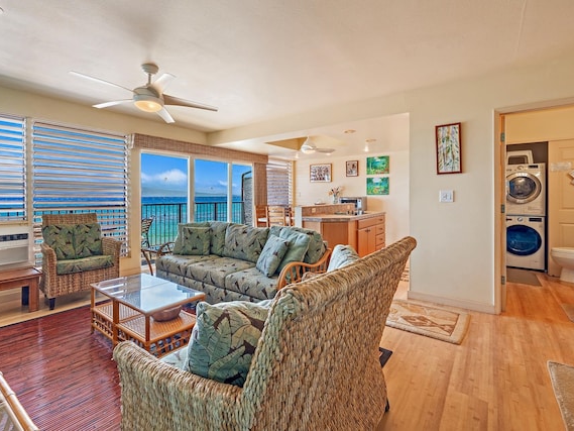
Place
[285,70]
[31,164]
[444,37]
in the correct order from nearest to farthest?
[444,37] → [285,70] → [31,164]

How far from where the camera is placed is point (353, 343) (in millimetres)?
1032

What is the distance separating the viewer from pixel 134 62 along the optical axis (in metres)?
2.64

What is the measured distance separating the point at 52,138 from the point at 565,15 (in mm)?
5146

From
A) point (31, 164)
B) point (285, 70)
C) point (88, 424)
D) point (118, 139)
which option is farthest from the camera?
point (118, 139)

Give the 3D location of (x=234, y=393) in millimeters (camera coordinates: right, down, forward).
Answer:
(-139, 469, 782)

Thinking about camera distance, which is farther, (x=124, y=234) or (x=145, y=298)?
(x=124, y=234)

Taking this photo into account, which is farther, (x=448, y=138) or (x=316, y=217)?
(x=316, y=217)

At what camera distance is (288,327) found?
65 centimetres

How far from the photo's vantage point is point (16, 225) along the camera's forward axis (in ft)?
11.2

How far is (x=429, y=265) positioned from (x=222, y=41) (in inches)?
118

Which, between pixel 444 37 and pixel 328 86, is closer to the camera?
pixel 444 37

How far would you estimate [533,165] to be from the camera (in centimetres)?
437

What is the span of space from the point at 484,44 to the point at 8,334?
4584mm

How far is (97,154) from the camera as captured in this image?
414cm

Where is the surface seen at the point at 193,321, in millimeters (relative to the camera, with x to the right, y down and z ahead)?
(-703, 793, 2212)

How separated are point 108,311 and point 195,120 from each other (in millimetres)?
3101

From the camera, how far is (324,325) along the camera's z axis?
782 millimetres

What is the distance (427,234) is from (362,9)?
2337mm

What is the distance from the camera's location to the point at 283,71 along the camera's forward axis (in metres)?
2.83

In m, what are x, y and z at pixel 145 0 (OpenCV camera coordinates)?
(-0.87, -1.32, 1.82)

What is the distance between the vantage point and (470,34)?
87.3 inches

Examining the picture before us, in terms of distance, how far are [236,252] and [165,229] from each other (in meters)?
2.83
